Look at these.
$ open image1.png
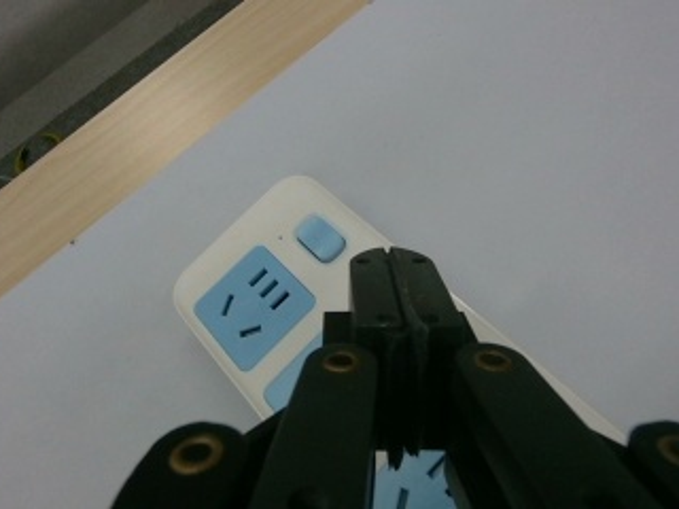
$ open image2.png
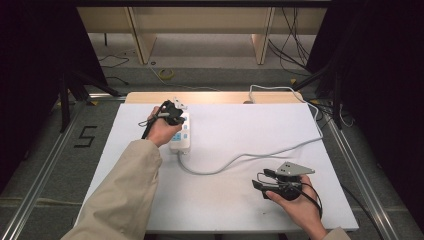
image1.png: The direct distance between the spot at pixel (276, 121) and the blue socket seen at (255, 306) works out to 4.4 inches.
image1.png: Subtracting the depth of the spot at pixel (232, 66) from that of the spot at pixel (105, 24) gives 42.6 inches.
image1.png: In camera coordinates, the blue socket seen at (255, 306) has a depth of 6.4 inches.
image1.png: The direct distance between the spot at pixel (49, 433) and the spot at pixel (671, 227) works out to 10.3 inches.
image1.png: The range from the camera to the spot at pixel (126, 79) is 49.0 inches.
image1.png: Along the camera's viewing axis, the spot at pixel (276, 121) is 9.2 inches out.
